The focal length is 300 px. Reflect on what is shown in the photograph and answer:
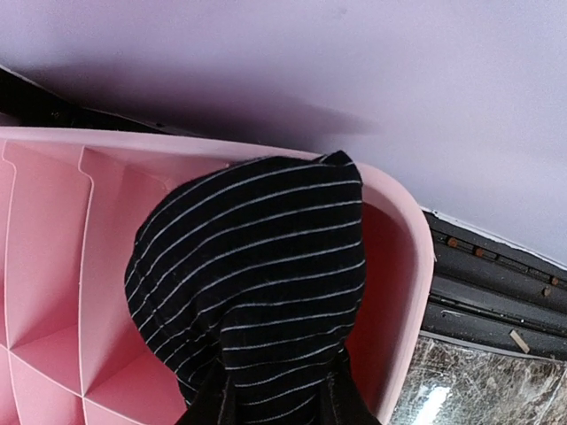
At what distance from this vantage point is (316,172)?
0.077m

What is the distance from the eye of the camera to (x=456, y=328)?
0.168 metres

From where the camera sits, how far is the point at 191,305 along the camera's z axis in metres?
0.075

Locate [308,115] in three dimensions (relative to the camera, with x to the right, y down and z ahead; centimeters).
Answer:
(1.4, -4.0, 12.0)

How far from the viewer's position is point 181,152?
0.084 metres

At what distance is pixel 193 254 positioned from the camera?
76mm

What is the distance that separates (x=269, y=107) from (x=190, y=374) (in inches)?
4.13

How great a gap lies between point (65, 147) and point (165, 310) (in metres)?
0.082

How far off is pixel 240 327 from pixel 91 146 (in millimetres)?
82

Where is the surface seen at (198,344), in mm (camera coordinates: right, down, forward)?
(-21, 36, 75)

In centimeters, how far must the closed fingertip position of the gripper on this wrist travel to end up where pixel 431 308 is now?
12.7

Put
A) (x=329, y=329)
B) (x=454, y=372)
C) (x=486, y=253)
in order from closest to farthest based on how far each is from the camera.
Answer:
(x=329, y=329) → (x=454, y=372) → (x=486, y=253)

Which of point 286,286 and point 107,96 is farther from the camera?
point 107,96

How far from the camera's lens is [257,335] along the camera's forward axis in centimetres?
6.7

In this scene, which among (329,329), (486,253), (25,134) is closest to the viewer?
(329,329)

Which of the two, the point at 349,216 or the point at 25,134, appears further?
the point at 25,134

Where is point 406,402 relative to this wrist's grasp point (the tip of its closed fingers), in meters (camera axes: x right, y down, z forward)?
(0.083, 0.070, 0.062)

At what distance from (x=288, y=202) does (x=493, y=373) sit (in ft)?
0.649

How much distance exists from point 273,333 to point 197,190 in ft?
0.139

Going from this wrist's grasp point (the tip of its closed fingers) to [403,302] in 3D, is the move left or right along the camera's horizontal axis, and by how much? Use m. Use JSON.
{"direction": "right", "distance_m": 0.036}

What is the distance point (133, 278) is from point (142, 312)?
11mm

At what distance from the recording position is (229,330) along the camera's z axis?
0.068m

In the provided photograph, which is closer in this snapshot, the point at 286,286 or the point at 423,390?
the point at 286,286

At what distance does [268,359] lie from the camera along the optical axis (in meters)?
0.066

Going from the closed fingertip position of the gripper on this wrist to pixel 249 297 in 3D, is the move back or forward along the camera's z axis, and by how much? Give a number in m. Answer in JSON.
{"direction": "back", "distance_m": 0.023}

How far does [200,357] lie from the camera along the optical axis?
0.075 metres

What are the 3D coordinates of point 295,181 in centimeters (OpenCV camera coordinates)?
(0.5, -0.8, 7.6)
